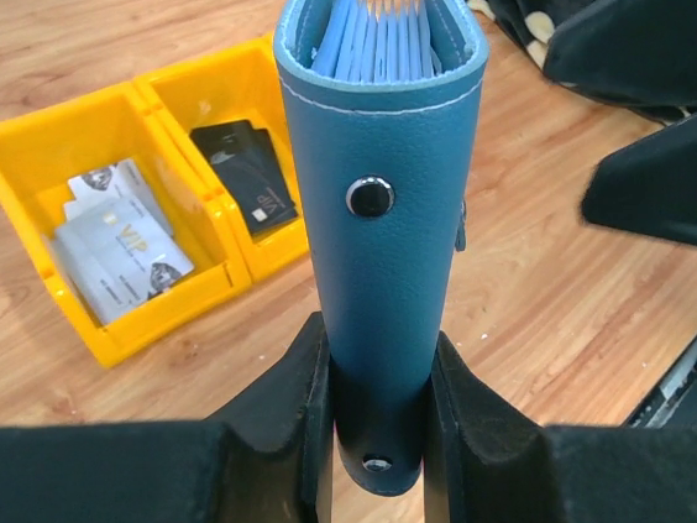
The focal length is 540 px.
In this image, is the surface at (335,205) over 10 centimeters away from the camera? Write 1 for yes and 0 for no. 0
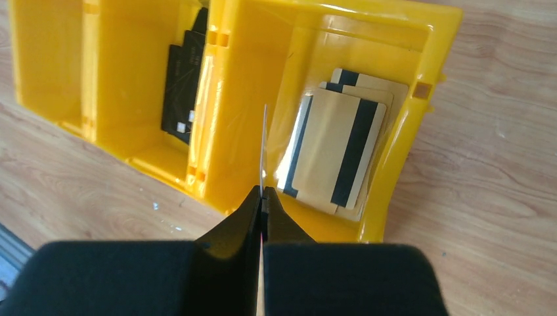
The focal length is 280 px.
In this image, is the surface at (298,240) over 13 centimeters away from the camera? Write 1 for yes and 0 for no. 0
